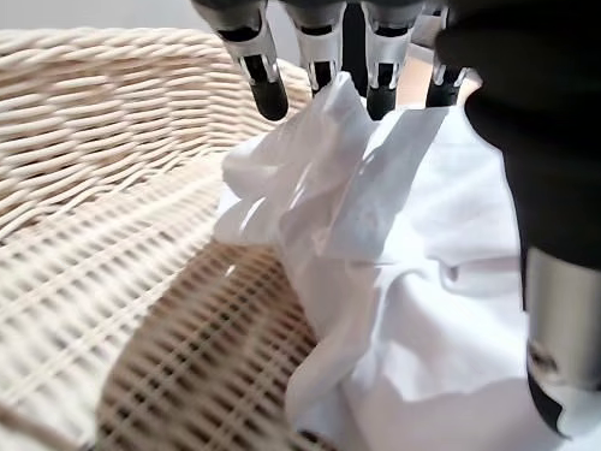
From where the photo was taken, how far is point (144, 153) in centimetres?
27.2

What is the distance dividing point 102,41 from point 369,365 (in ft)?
0.76

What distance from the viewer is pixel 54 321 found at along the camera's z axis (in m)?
0.17

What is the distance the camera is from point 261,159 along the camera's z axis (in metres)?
0.20

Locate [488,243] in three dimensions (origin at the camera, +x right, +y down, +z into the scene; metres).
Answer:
(0.080, 0.008, 0.154)

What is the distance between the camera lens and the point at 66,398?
0.15m

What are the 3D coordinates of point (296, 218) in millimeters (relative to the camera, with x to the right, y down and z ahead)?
(-2, -3, 169)

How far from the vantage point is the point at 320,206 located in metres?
0.16

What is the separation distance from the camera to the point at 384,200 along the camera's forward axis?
154 millimetres

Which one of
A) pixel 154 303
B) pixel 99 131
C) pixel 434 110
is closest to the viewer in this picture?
pixel 434 110

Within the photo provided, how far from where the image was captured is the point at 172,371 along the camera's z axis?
16.4cm

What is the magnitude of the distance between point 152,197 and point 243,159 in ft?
0.27

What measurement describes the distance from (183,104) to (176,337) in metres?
0.18

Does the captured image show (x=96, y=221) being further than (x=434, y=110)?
Yes

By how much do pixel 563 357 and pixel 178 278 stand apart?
0.591ft

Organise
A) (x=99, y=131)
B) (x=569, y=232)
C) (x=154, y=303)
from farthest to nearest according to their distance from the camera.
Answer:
(x=99, y=131)
(x=154, y=303)
(x=569, y=232)

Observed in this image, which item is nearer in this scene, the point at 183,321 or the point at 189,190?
the point at 183,321

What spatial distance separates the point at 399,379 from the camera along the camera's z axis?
135 mm

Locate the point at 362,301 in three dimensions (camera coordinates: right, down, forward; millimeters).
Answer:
(25, 31, 150)

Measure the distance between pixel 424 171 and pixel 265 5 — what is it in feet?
0.30

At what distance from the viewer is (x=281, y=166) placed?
7.19 inches

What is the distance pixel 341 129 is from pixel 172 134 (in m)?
0.18

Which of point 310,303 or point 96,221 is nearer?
point 310,303
